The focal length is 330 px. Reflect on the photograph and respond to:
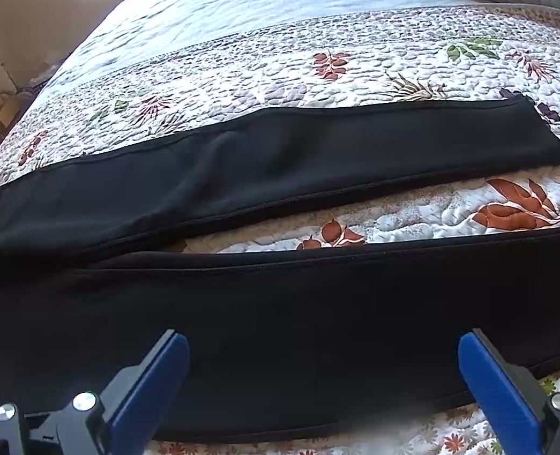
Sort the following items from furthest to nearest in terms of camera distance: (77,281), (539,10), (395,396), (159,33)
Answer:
1. (159,33)
2. (539,10)
3. (77,281)
4. (395,396)

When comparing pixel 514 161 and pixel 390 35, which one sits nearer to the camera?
pixel 514 161

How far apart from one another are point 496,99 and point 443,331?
0.299 meters

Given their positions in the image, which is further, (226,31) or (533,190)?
(226,31)

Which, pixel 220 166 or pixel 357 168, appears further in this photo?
pixel 220 166

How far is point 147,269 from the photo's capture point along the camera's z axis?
0.272 metres

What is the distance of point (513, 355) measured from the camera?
0.568ft

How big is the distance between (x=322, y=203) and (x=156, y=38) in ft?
2.563

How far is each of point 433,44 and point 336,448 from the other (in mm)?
542

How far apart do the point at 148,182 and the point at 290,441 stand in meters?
0.289

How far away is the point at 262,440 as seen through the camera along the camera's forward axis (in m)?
0.192

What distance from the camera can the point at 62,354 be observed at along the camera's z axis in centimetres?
24.6

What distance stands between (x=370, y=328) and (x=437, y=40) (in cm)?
46.9

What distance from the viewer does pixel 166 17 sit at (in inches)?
32.91

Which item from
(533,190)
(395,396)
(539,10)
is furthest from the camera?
(539,10)

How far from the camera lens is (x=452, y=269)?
8.42 inches

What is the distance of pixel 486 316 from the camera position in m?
0.191

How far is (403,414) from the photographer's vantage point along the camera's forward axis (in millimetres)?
180

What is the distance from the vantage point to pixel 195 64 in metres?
0.558

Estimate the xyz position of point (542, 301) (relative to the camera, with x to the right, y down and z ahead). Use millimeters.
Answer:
(192, 54, 182)

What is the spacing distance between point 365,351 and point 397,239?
92 mm

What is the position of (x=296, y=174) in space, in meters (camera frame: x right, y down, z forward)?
(0.014, -0.047, 0.293)

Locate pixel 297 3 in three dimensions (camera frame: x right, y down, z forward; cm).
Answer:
(2.3, -54.8, 67.0)
